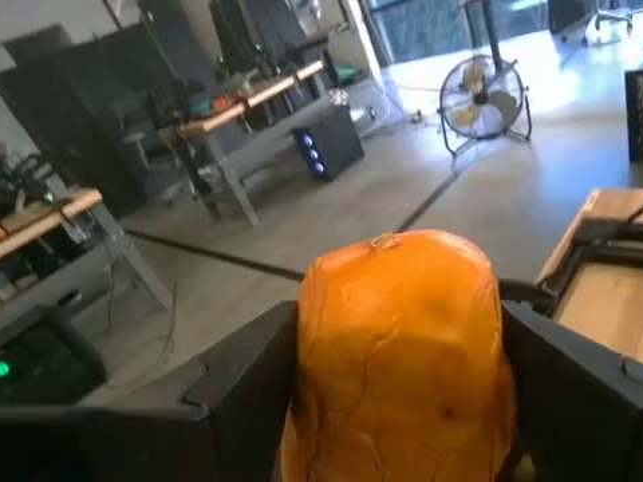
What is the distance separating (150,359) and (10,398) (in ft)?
2.044

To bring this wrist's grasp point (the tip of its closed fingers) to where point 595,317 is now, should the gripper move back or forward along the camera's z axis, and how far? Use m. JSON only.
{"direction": "forward", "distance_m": 0.363}

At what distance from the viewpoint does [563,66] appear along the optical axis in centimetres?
374.8

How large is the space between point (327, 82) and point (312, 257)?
81.36 inches

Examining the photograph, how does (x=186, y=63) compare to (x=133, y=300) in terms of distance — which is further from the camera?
(x=186, y=63)

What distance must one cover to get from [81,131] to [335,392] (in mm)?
4838

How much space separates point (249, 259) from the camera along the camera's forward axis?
2.969 m

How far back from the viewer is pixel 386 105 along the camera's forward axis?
4.443 m

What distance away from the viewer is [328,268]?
97 mm

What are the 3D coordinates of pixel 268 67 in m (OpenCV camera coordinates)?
(-0.421, -1.407, 3.578)

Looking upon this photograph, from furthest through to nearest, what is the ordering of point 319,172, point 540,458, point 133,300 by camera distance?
point 319,172 → point 133,300 → point 540,458

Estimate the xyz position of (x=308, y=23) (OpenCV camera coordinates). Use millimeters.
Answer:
(-108, -1954, 3923)

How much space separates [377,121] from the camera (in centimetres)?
441.7

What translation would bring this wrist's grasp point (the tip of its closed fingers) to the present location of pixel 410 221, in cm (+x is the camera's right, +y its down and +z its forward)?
(50.8, -13.5, 242.1)

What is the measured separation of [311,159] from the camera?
362.2 cm

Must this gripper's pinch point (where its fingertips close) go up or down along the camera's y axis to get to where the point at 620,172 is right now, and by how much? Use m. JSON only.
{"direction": "up", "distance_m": 0.375}

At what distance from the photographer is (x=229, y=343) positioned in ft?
0.263

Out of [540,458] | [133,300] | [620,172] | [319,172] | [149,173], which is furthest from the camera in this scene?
[149,173]

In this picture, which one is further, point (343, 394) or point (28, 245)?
point (28, 245)

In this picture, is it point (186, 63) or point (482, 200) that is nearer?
point (482, 200)

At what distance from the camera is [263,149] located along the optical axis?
3540 mm

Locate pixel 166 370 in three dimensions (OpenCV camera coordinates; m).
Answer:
(-0.774, 0.652, 2.255)

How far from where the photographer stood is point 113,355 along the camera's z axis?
8.499 ft

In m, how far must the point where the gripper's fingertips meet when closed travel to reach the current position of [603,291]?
0.508

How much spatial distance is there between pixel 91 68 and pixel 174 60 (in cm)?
77.3

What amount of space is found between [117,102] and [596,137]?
4.051m
